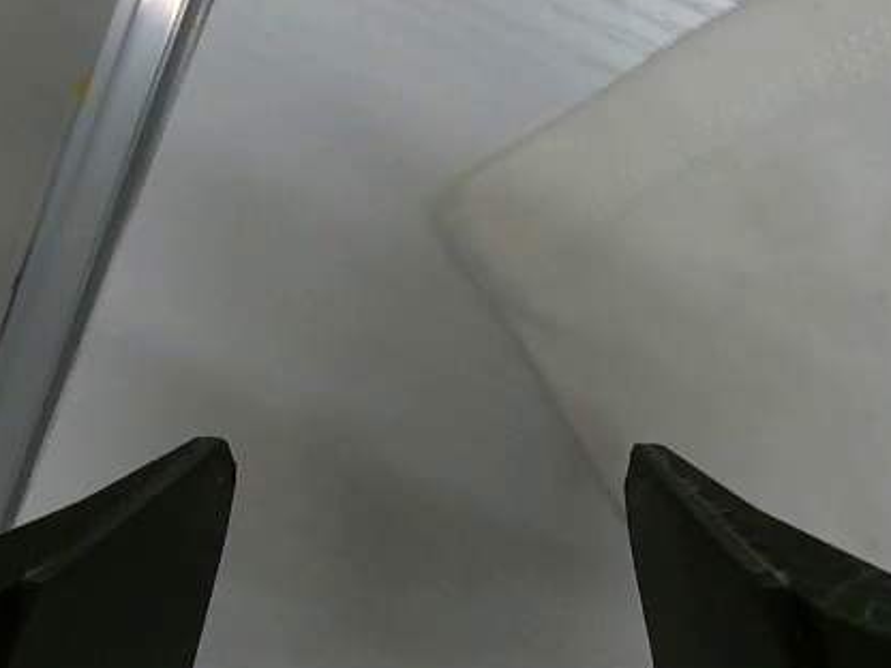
How far must the arm move sideways so the gripper is aligned with the metal rail? Give it in centimetres. Use signs: + is left. 7
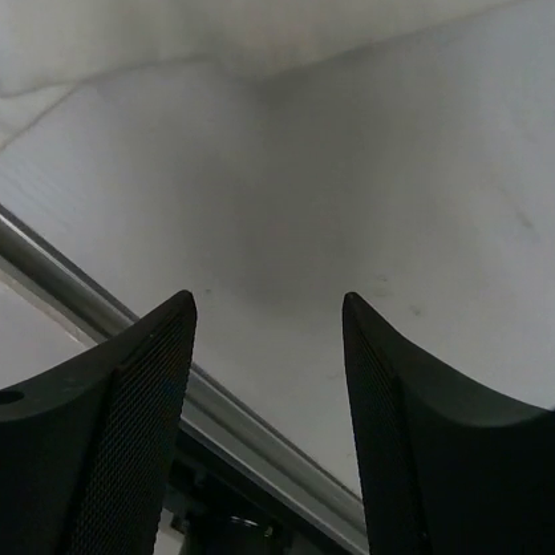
How far must the arm move sideways so the gripper is aligned with the metal rail seen at <24, 238>? Give it in centimetres. Count left as positive. 10
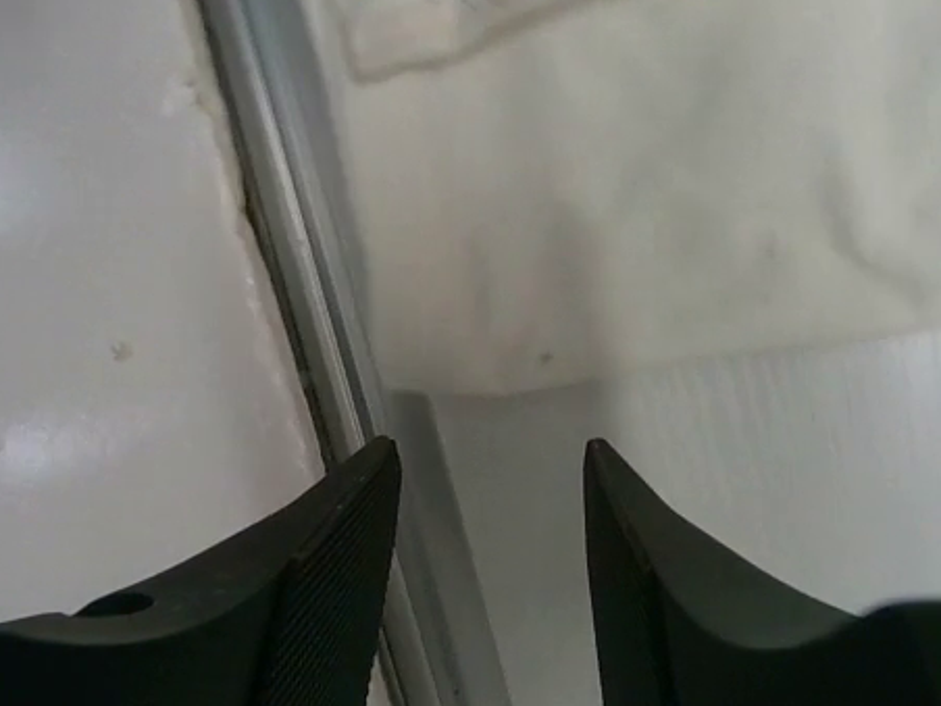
How far must the arm move sideways so the gripper is aligned with the metal rail seen at <302, 317>? Give it in centimetres. Positive means left. 5
